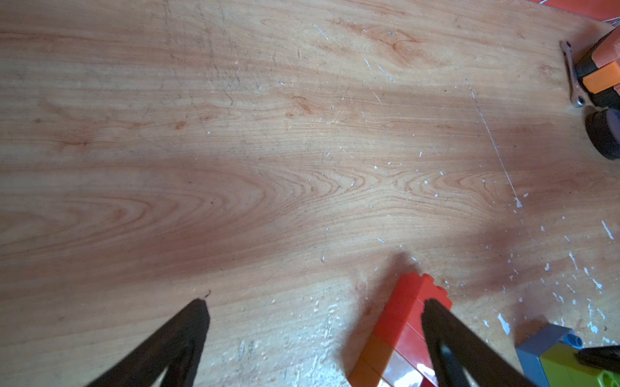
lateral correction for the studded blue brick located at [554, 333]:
right
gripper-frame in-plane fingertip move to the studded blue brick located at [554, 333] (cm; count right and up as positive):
[25.1, -14.2]
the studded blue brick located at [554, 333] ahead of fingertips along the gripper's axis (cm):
7.4
